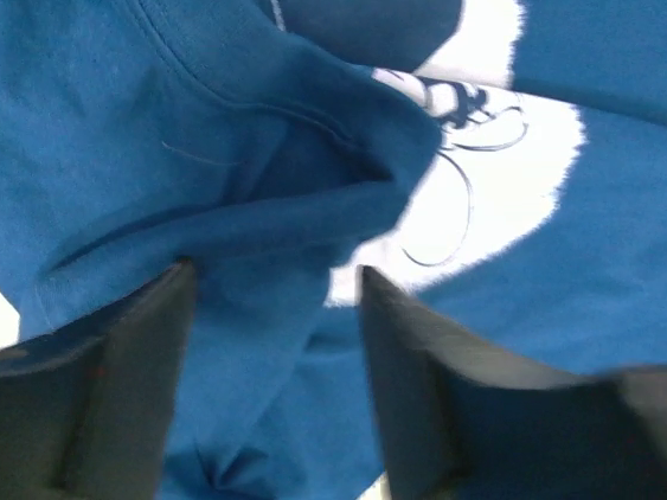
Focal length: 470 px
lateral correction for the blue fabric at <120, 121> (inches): left by 1.8
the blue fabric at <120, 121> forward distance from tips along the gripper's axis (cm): 2.9
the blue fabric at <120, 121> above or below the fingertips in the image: above
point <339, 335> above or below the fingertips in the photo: below
